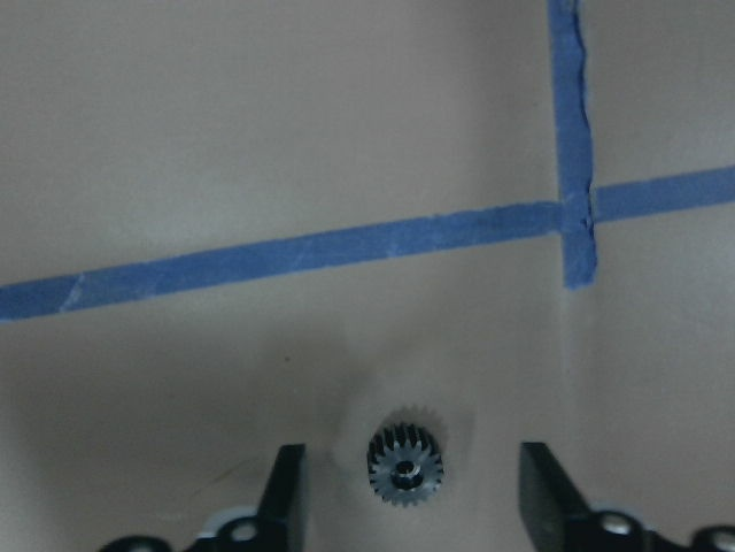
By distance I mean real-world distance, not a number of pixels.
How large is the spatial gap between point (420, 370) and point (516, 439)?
3.9 cm

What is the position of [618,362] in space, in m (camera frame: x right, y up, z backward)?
(0.074, -0.027, -0.161)

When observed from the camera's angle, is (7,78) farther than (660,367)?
No

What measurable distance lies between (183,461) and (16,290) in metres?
0.067

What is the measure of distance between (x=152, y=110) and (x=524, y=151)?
98mm

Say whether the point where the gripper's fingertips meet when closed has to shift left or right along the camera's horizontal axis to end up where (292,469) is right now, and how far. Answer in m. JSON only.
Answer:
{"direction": "left", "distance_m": 0.033}

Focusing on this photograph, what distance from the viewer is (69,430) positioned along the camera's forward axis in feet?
0.509

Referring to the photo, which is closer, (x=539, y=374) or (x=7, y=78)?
(x=7, y=78)

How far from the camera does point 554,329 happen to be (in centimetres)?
15.7

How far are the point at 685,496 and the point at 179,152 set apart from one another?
0.619 ft

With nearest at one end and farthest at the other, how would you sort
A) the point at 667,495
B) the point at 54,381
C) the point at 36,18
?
the point at 36,18, the point at 54,381, the point at 667,495

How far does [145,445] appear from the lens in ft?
0.518

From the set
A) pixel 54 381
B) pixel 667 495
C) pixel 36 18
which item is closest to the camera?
pixel 36 18

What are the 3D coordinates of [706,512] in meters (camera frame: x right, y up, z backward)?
(0.111, -0.079, -0.176)

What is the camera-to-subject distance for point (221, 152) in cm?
13.9

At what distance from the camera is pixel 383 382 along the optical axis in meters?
0.157

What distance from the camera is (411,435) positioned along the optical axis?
159 mm

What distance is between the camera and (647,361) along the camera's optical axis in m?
0.161

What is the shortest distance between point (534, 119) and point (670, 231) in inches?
2.05

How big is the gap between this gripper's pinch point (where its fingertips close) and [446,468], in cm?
1.2

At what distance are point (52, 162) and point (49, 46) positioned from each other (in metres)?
0.028

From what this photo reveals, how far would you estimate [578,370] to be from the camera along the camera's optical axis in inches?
6.31

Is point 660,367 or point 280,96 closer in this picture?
point 280,96

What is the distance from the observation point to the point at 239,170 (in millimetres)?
141

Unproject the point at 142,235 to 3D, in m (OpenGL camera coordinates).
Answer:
(-0.062, 0.011, -0.143)

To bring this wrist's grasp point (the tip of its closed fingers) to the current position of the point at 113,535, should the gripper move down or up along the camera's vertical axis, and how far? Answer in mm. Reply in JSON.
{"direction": "down", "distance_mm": 22}

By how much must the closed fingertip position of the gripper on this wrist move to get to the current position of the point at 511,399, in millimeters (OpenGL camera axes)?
(30, 21, -1)
